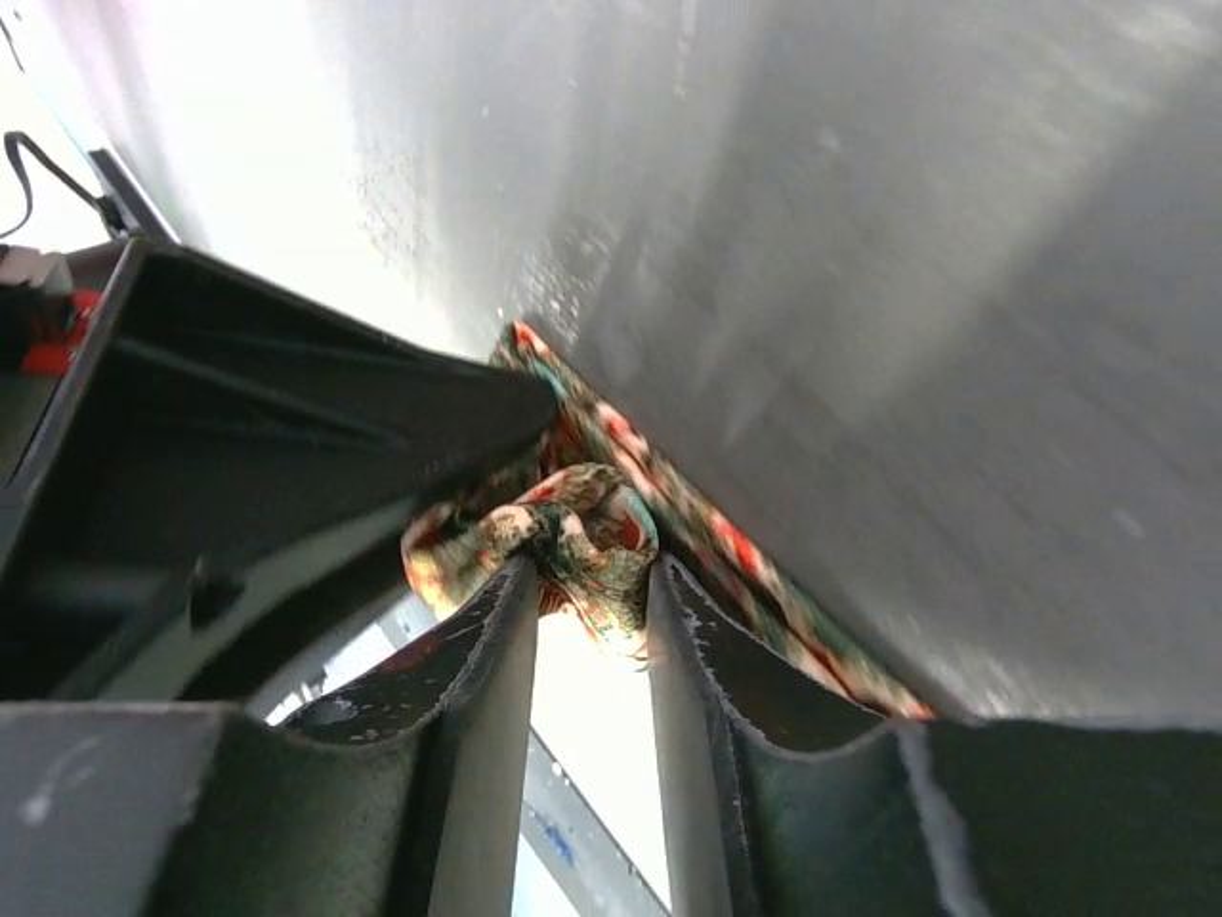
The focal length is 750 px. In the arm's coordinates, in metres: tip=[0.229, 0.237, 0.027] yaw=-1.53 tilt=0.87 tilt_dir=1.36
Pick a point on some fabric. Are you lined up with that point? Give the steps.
Fabric: pixel (583, 505)
Spot straight below the gripper: (592, 566)
Gap right in the image ≈ -0.006 m
Gap up in the image ≈ 0.011 m
Image right, in the arm's axes = (cos(yaw), sin(yaw)) = (cos(-1.53), sin(-1.53)) = (0.041, -0.999)
Image up, in the arm's axes = (-sin(yaw), cos(yaw)) = (0.999, 0.041)
Move = gap right * image right + gap up * image up = -0.006 * (0.041, -0.999) + 0.011 * (0.999, 0.041) = (0.011, 0.006) m
Target = tip + move = (0.229, 0.237) + (0.011, 0.006) = (0.240, 0.243) m
Distance to move = sqrt(0.011^2 + 0.006^2) = 0.013 m
Lined up (within 0.02 m)? 0.013 < 0.02, so yes
